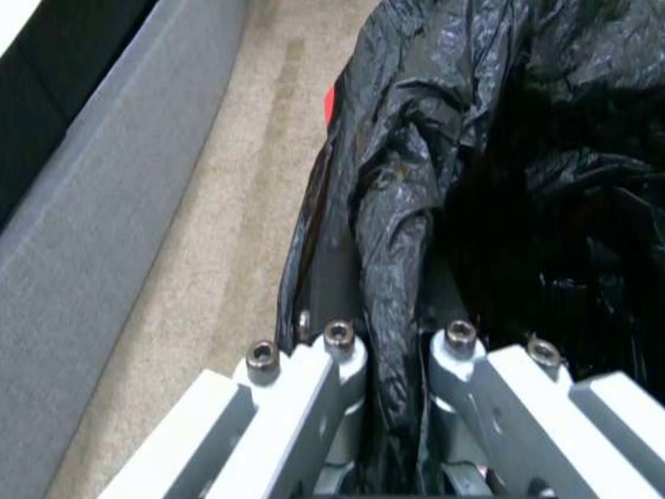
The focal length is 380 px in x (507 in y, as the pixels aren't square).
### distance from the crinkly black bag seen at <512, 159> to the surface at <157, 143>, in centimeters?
58.3 cm

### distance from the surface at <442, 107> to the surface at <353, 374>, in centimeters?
7.2 cm

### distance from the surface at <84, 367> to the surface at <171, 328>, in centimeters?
10.8 cm

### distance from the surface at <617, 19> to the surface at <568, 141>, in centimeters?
3.9 cm

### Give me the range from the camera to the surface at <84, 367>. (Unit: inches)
19.4 in

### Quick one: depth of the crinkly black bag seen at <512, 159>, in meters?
0.171 m

